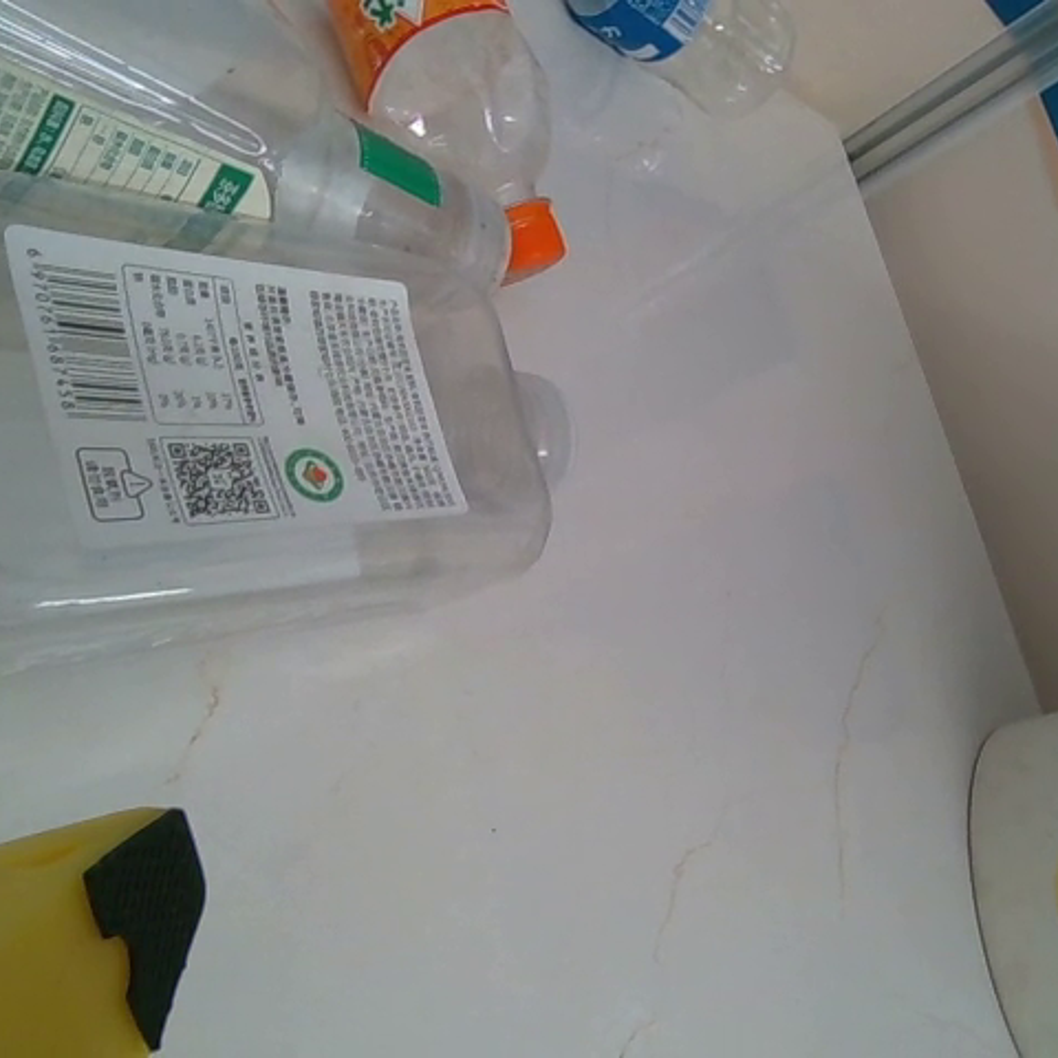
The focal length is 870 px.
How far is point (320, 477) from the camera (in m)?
0.18
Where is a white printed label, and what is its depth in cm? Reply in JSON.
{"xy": [225, 395], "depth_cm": 17.0}
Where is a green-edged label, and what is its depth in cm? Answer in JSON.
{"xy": [386, 159], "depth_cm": 22.9}
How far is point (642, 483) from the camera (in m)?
0.34
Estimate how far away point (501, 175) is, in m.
0.28
